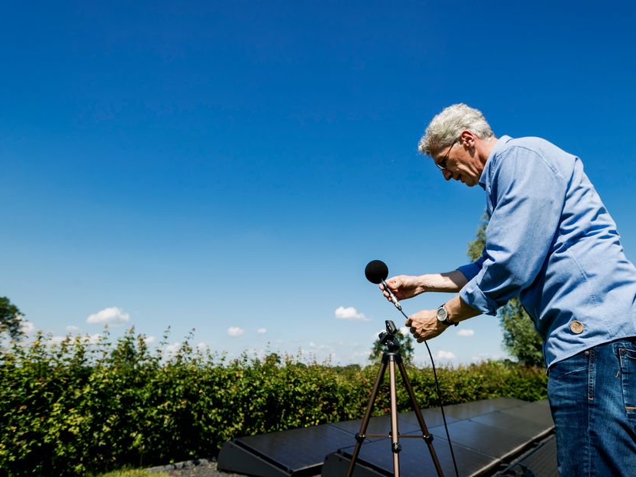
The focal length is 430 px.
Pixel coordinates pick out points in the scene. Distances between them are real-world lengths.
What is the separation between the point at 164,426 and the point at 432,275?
4916 mm

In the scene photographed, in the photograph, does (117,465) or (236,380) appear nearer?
(117,465)

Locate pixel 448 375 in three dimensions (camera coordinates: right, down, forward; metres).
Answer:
(3.59, 3.72, 11.43)

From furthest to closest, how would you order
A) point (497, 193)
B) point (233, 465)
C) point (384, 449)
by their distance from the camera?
point (233, 465), point (384, 449), point (497, 193)

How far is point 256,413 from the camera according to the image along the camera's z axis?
666 cm

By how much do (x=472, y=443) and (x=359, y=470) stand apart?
186cm

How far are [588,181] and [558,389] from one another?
792mm

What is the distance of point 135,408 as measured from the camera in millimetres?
5684

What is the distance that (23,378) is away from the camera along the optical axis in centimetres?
499

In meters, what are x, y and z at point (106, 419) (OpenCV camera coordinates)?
(-2.53, 2.19, 5.42)

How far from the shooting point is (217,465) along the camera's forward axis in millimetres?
5509

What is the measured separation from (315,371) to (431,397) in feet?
12.5

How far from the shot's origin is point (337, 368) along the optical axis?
8761mm

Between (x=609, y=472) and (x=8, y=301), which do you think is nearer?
(x=609, y=472)

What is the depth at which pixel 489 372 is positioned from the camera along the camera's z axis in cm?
1418

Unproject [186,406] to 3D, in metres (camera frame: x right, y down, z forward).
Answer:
(-1.77, 2.29, 6.02)

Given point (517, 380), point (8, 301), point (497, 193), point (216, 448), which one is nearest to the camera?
point (497, 193)

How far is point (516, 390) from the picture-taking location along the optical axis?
14.6 m

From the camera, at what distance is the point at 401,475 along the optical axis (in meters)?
3.53

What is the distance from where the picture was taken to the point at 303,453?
463 centimetres

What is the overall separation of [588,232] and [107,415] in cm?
573

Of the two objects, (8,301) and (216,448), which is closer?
(216,448)

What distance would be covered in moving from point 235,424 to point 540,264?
595 centimetres
